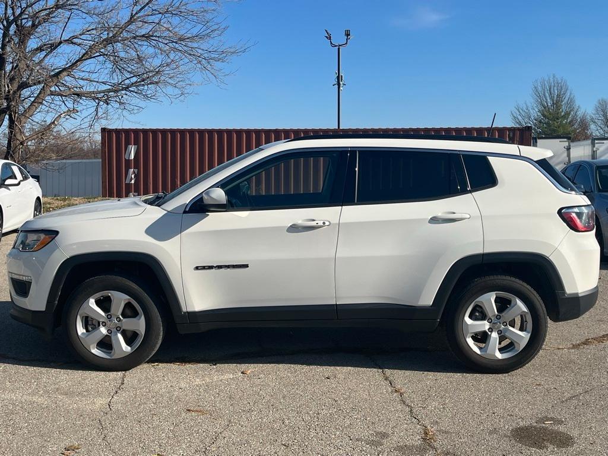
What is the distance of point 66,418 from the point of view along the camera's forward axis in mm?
3752

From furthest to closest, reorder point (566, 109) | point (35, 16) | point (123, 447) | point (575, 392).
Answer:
point (566, 109) > point (35, 16) > point (575, 392) > point (123, 447)

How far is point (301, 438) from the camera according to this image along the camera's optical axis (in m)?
3.48

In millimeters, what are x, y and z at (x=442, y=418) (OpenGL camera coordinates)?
(857, -1181, -3781)

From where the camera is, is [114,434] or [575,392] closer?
[114,434]

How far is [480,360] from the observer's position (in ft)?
14.9

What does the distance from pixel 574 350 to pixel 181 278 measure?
10.9 ft

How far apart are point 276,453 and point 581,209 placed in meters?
2.88

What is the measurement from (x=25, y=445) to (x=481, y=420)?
8.74 feet

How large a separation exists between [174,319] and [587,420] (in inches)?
113

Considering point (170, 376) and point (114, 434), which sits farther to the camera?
point (170, 376)

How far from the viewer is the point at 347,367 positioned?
4.71m

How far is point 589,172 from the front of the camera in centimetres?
953

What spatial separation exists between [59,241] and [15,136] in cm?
1316

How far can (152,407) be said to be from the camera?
3930 millimetres

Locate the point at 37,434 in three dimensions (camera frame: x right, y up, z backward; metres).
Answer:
(-1.54, -1.20, -3.52)

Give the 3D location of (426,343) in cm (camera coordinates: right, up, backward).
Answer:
(108, -101, -535)

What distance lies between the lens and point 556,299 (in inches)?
180

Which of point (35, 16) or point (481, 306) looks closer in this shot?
point (481, 306)

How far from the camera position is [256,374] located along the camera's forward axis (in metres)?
4.55

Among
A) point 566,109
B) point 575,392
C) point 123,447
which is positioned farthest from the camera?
point 566,109

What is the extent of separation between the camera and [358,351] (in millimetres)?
5133

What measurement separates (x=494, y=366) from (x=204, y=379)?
2.15m
